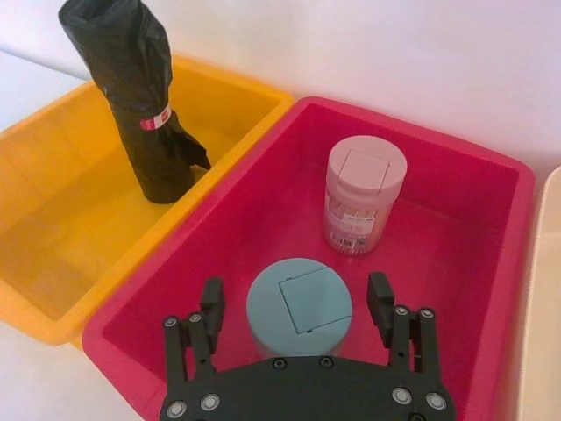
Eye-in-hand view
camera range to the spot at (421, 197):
0.289 meters.
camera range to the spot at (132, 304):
0.181 meters.
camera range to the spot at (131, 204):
0.308 meters.
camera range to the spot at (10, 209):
0.288 meters.
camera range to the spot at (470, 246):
0.267 meters.
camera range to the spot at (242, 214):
0.253 meters.
